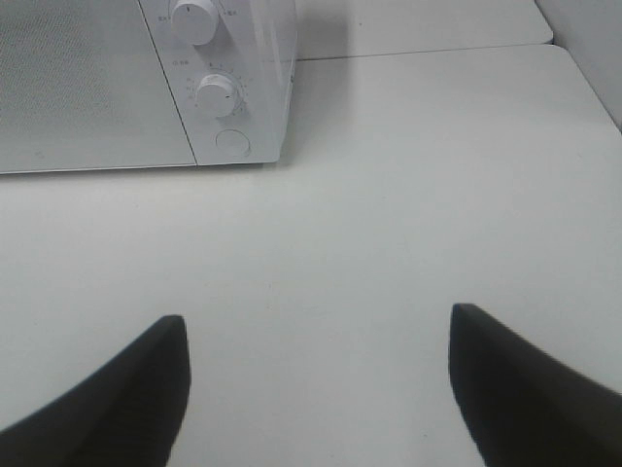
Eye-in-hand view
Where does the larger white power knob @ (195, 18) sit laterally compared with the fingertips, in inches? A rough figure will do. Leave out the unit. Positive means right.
-4
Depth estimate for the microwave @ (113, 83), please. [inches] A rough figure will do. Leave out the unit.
18
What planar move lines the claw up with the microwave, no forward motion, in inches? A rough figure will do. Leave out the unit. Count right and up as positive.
[-7, 1]
